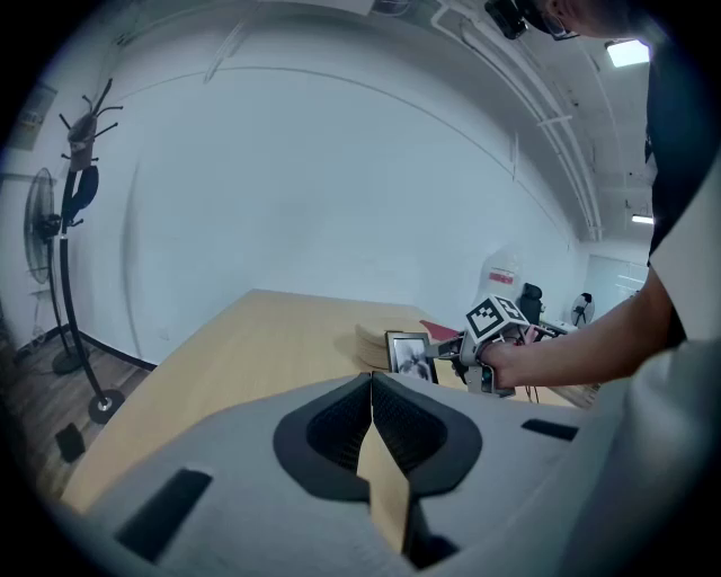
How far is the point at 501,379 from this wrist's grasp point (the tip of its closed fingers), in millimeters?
231

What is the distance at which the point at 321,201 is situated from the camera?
32.04 inches

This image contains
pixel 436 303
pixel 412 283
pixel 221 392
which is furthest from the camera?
pixel 436 303

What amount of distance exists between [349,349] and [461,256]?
1.107 metres

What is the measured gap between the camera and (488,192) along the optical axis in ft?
3.623

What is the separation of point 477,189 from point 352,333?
54.89 inches

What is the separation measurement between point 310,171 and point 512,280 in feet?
4.945

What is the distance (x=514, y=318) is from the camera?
8.14 inches

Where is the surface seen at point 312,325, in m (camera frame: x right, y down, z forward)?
(-0.178, 0.127, 0.570)

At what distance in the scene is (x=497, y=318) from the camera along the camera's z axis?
0.215 metres

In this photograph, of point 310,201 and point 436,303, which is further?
point 436,303

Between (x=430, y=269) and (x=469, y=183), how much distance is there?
29.57 inches

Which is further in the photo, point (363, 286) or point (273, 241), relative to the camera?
point (363, 286)

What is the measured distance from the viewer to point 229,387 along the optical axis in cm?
23.9

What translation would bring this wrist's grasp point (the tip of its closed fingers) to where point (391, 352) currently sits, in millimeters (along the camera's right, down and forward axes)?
(50, 81, 236)

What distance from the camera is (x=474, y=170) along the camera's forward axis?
1.027 meters

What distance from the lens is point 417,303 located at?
1.130 meters

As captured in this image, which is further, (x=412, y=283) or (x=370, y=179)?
(x=412, y=283)

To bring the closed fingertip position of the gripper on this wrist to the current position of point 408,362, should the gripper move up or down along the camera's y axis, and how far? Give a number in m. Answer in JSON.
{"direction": "down", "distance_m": 0.106}

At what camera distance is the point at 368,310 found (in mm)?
846

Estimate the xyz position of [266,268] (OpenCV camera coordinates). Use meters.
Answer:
(-0.508, -0.105, 0.812)

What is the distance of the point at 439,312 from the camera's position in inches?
47.64

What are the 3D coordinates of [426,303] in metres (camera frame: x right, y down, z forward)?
(0.440, 0.105, 1.153)

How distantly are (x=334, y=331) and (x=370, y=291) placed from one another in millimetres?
491

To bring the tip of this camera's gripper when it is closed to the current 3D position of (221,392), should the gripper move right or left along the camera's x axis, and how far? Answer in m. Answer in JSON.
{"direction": "left", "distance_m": 0.261}

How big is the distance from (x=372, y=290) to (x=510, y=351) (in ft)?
2.745

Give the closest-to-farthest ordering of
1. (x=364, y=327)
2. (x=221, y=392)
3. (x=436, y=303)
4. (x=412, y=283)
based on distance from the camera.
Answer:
(x=221, y=392) < (x=364, y=327) < (x=412, y=283) < (x=436, y=303)
